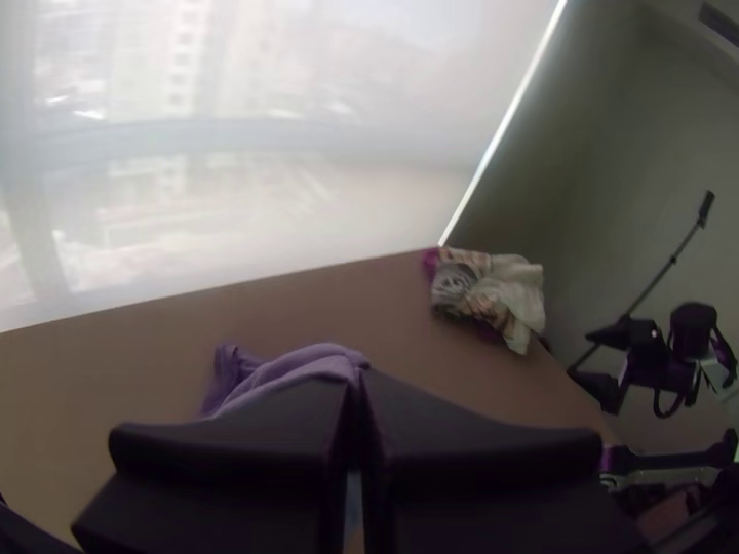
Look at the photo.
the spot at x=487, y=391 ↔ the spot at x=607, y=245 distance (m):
1.279
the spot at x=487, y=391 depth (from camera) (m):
0.632
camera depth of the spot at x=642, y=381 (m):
0.388
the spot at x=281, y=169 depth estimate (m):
0.788
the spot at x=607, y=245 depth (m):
1.433
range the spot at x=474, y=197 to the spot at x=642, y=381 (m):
0.960
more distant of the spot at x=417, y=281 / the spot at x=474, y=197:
spot at x=474, y=197
